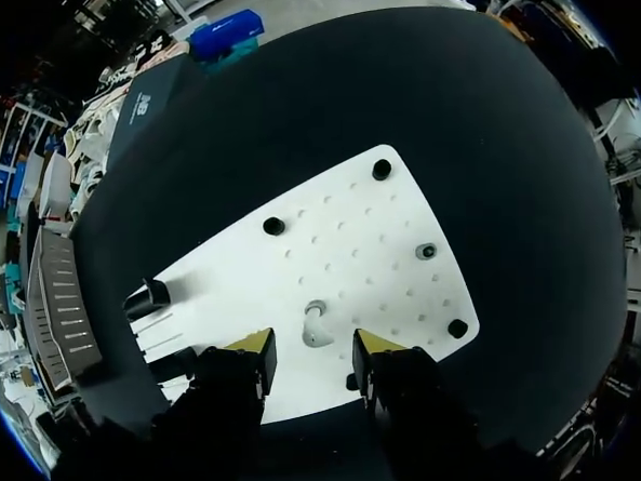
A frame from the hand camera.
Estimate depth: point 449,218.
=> It's roughly 14.6 cm from the lens.
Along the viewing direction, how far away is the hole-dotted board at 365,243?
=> That's 14.6 cm.
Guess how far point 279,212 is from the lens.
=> 15.4 cm or so.
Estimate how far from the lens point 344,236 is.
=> About 14.8 cm.
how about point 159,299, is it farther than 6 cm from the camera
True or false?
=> true
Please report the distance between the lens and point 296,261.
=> Looks like 15.0 cm.
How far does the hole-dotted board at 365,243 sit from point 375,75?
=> Just about 15.4 cm.
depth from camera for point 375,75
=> It's 16.2 cm away.
